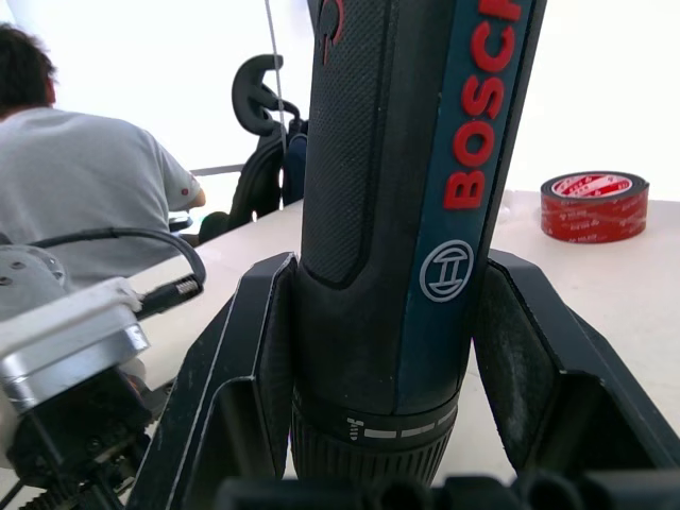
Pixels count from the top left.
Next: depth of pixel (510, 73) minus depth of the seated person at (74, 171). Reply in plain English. -78.4 cm.
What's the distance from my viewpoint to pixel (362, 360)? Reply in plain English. 7.5 cm, roughly.
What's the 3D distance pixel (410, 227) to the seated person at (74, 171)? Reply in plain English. Around 97.1 cm.
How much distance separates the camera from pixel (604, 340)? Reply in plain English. Pixel (604, 340) sits about 6.2 cm away.
